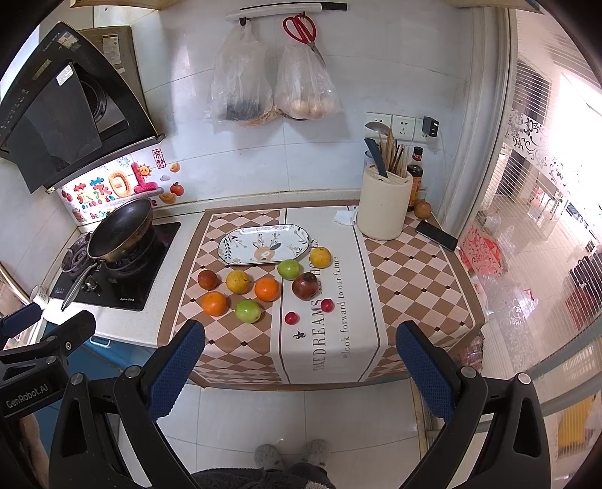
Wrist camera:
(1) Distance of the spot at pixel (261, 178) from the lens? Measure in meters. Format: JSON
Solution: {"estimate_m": 0.798}
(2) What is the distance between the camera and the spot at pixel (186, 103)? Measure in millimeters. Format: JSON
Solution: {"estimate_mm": 561}
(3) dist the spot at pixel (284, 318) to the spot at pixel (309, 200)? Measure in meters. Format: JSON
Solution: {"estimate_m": 0.484}
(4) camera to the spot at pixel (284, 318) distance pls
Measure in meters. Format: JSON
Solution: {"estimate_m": 0.543}
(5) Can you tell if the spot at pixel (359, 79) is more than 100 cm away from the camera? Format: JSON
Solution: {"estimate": false}
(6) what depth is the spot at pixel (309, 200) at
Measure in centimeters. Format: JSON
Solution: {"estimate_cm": 86.1}
